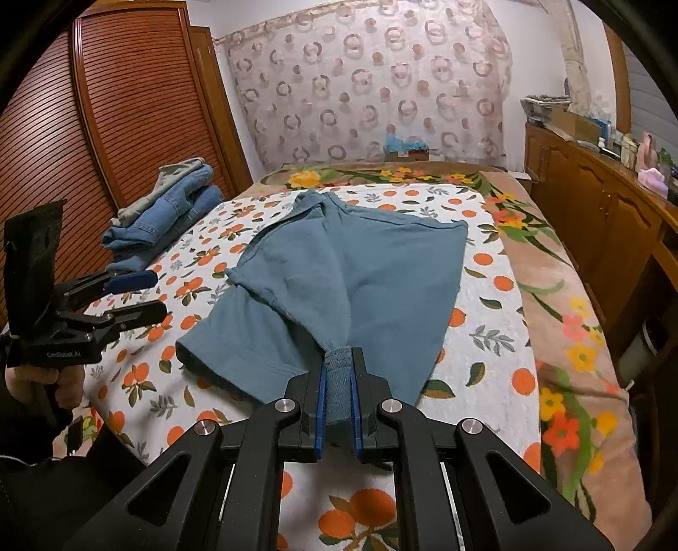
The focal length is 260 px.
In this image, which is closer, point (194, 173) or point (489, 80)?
point (194, 173)

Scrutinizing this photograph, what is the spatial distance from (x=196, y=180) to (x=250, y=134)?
6.040ft

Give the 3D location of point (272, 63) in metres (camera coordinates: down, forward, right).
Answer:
(-1.721, 1.490, -0.472)

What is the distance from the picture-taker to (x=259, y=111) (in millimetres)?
1778

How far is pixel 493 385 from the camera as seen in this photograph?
15.4cm

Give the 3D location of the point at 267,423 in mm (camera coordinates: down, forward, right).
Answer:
(40, 72, -20)

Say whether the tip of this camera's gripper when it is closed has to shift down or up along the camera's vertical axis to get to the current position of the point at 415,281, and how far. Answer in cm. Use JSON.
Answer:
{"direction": "up", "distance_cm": 4.2}

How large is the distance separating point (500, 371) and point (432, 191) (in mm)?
315

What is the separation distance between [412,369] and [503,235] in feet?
2.46

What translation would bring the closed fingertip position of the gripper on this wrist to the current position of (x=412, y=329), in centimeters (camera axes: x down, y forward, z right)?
(-0.5, 7.1, 5.9)

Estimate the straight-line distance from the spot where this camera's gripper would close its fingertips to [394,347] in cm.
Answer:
7.4

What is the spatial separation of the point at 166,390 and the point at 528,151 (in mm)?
2275

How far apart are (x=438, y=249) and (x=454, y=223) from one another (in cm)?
6.1

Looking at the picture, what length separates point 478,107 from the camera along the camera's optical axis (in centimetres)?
140.9

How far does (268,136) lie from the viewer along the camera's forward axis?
6.278ft

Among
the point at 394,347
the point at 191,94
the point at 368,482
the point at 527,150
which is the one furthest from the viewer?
the point at 527,150

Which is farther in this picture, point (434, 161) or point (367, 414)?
point (434, 161)

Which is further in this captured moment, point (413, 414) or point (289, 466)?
point (289, 466)

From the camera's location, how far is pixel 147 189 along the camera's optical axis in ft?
2.88

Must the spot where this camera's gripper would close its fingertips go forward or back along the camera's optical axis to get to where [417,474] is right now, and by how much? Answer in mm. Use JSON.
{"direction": "back", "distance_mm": 77}

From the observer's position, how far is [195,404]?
18.2cm

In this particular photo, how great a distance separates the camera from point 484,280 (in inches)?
8.95

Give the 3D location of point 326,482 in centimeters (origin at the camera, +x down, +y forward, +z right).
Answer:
(11.8, 13.2, -0.5)

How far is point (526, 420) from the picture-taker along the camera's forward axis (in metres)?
0.13

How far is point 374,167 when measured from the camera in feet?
4.17

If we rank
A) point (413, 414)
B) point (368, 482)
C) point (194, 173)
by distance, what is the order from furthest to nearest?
point (194, 173) → point (368, 482) → point (413, 414)

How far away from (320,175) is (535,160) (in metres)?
1.52
